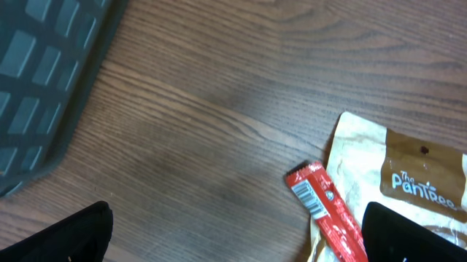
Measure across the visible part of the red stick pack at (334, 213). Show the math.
True size ≈ 2.9 cm
Endpoints: (316, 225), (346, 206)
Apparent size = sqrt((346 - 316)^2 + (225 - 206)^2) = 36 px
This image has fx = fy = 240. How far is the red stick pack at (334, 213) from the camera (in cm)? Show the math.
Depth = focal length * true size / apparent size = 240 * 2.9 / 36 = 19.3 cm
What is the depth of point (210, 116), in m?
0.225
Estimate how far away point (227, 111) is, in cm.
22.5
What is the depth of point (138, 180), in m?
0.224
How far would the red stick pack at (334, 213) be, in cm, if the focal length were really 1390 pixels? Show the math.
Depth = focal length * true size / apparent size = 1390 * 2.9 / 36 = 112.0 cm
